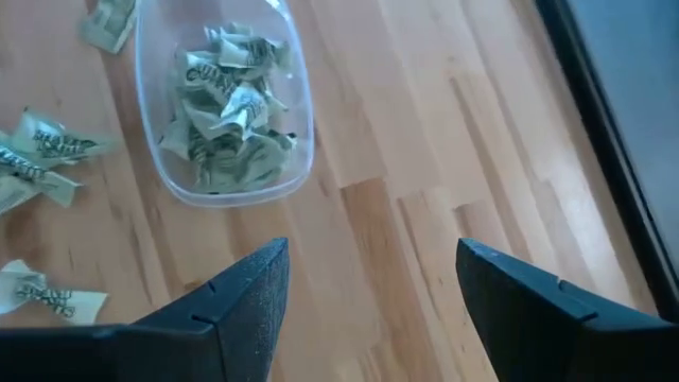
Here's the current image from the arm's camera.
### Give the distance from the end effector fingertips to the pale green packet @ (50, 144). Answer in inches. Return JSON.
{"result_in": 8.4}

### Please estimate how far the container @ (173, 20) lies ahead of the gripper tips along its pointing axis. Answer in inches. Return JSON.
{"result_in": 7.1}

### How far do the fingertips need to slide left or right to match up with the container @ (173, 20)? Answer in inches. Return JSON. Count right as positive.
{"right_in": -5.3}

